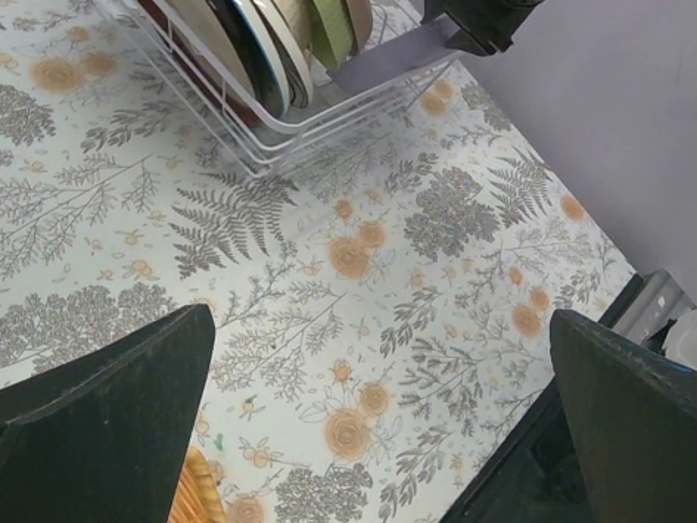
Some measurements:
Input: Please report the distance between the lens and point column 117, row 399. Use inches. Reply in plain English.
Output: Relative to the camera, point column 117, row 399 sits at a depth of 3.9in.
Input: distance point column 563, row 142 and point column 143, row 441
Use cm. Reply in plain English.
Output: Measured in 3D, the distance from point column 563, row 142 to point column 143, row 441 is 79.7cm.
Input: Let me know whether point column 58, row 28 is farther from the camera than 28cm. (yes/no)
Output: Yes
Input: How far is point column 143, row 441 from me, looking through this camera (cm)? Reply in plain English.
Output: The range from the camera to point column 143, row 441 is 11.1cm.
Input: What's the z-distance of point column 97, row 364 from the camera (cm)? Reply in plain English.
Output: The distance from the camera to point column 97, row 364 is 10.3cm.
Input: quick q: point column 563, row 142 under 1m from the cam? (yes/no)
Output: Yes
